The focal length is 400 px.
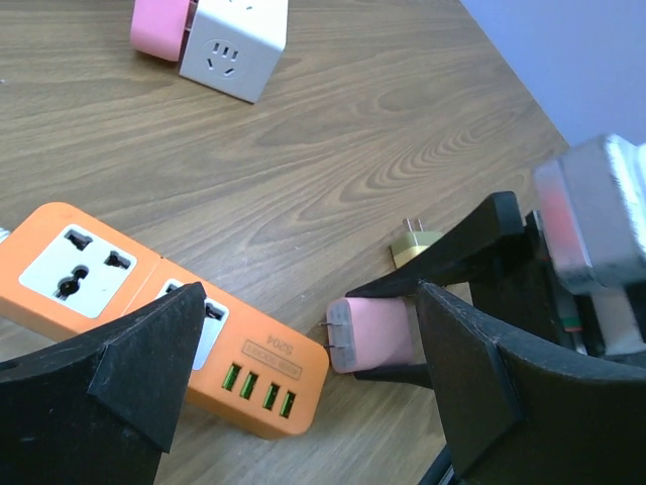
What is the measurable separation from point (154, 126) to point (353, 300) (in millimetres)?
169

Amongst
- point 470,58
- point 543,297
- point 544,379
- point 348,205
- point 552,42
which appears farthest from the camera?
point 552,42

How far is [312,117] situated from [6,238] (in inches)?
9.36

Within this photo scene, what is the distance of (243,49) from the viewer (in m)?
0.263

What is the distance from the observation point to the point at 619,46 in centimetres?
55.7

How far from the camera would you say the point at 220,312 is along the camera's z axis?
19.2 centimetres

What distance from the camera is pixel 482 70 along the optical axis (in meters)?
0.564

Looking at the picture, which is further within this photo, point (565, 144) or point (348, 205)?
point (565, 144)

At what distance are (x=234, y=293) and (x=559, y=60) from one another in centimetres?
64.2

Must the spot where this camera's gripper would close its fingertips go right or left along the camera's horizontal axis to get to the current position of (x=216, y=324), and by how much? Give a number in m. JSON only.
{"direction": "left", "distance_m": 0.046}

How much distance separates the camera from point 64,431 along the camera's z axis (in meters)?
0.070

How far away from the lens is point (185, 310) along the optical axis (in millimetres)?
130

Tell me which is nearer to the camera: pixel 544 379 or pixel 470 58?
pixel 544 379

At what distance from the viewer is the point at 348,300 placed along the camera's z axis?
0.740ft

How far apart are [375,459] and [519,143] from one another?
451mm

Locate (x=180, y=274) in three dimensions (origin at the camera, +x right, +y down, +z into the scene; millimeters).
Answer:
(-70, 12, 191)

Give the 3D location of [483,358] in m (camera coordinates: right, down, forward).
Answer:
(0.036, 0.025, 0.089)

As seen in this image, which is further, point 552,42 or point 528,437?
point 552,42

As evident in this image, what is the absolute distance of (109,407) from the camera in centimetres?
8.4

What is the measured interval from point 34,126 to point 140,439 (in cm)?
20.1

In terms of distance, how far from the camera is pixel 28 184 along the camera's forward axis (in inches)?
7.98

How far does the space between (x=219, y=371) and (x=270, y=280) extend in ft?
0.263

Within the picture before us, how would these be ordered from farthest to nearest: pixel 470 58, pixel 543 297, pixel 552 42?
pixel 552 42 > pixel 470 58 > pixel 543 297

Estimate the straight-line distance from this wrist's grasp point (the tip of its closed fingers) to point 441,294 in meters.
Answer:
0.049

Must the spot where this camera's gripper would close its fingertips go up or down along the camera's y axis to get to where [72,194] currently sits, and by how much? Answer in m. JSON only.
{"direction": "up", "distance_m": 0.045}

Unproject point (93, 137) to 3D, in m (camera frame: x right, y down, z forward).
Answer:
(-0.137, -0.065, 0.231)

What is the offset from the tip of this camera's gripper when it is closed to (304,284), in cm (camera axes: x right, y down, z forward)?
(-0.8, 0.7, 11.2)
